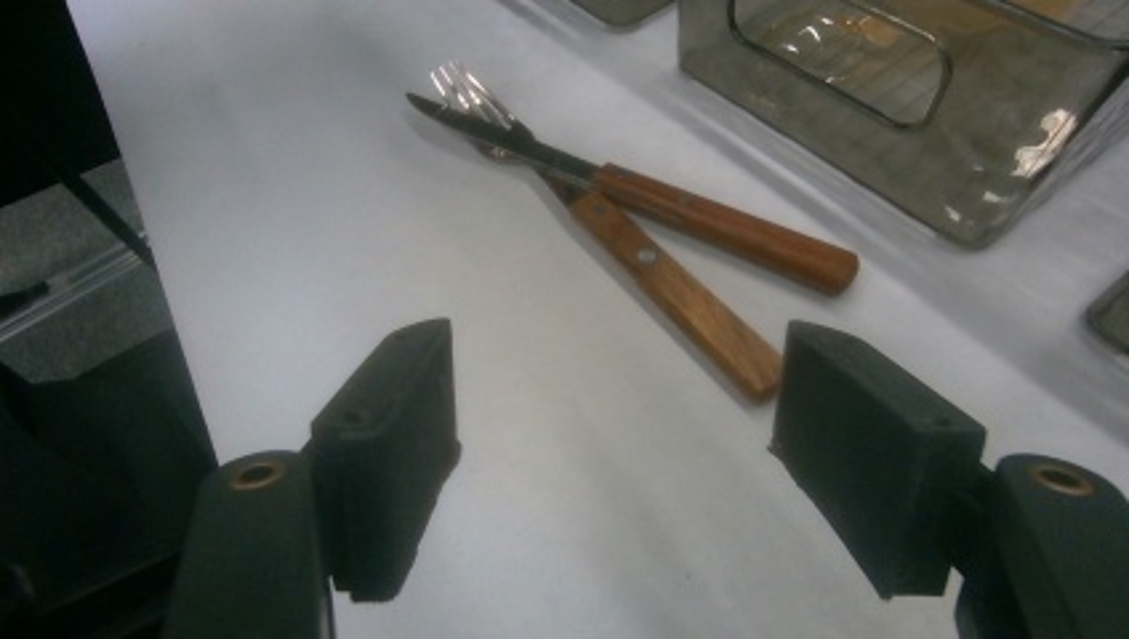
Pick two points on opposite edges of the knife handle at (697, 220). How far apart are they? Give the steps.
Real size ≈ 9.5 cm
Opposite edges: (595, 183), (853, 278)
Apparent size = √((853 - 595)² + (278 - 183)²) = 275 px
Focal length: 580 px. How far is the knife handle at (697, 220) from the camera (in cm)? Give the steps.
Depth = focal length · real size / apparent size = 580 · 9.5 / 275 = 20.0 cm
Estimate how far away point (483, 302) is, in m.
0.21
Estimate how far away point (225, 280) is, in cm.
23.5
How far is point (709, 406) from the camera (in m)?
0.18
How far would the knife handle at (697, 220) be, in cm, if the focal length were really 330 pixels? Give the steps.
Depth = focal length · real size / apparent size = 330 · 9.5 / 275 = 11.4 cm
